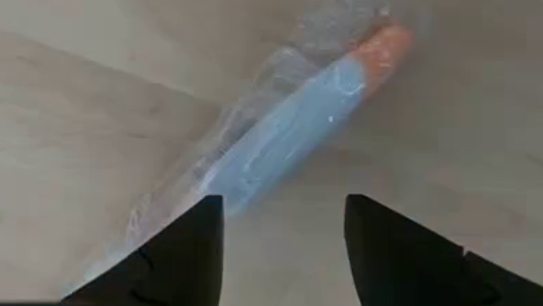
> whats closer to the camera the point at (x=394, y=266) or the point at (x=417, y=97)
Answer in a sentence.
Measured from the camera, the closer of the point at (x=394, y=266) and the point at (x=417, y=97) is the point at (x=394, y=266).
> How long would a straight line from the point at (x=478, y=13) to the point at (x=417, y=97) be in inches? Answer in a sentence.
Going straight from the point at (x=478, y=13) to the point at (x=417, y=97) covers 0.8 inches.
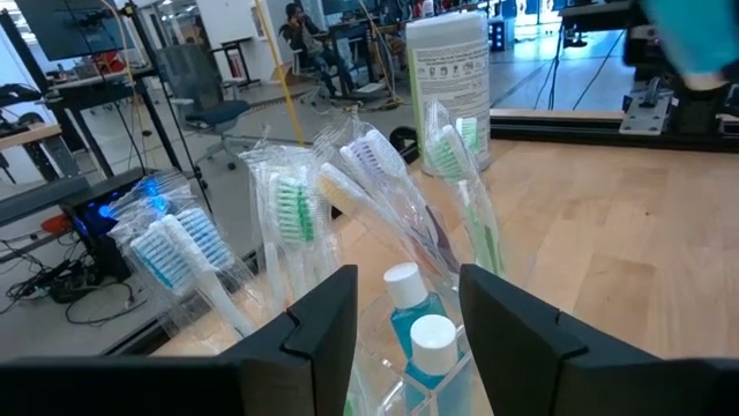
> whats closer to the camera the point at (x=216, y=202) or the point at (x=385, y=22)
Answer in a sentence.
Measured from the camera, the closer of the point at (x=216, y=202) and the point at (x=385, y=22) is the point at (x=216, y=202).
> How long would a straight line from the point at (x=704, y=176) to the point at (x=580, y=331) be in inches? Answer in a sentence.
Going straight from the point at (x=704, y=176) to the point at (x=580, y=331) covers 20.4 inches.
